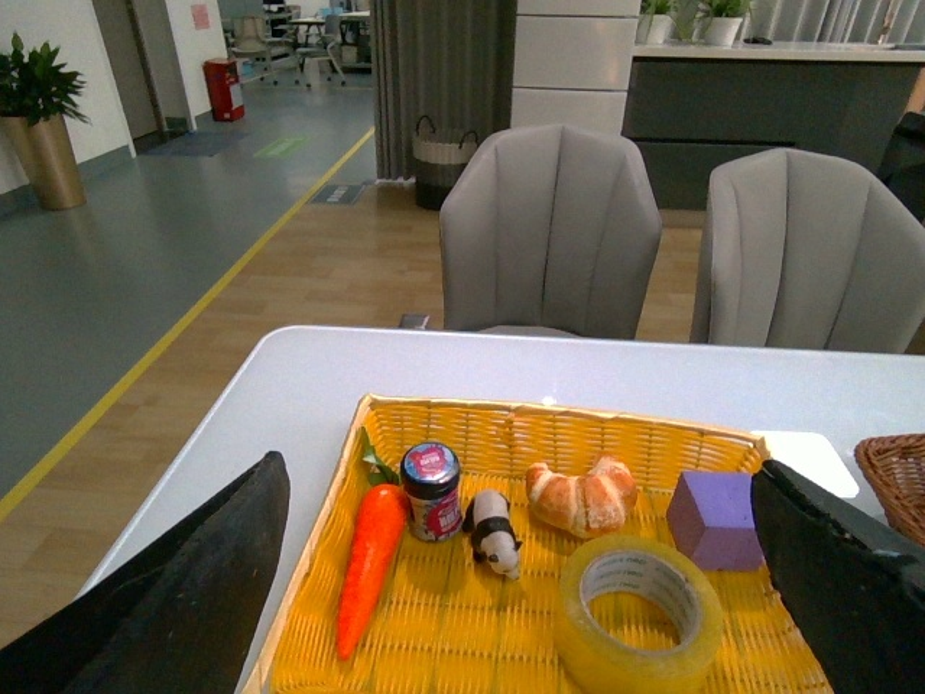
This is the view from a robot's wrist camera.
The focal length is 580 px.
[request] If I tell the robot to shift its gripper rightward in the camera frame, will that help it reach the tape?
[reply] yes
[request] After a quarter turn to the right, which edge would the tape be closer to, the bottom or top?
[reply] bottom
